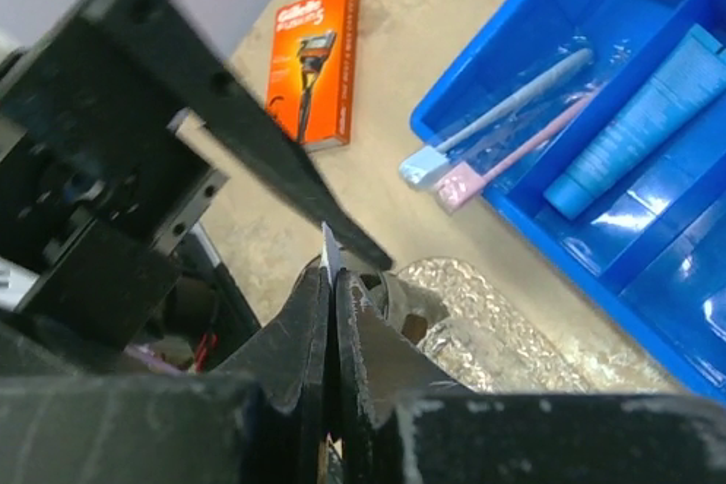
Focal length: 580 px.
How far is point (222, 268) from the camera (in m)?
0.63
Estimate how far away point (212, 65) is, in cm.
18.0
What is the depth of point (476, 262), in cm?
45.8
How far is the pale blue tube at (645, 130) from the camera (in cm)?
37.4
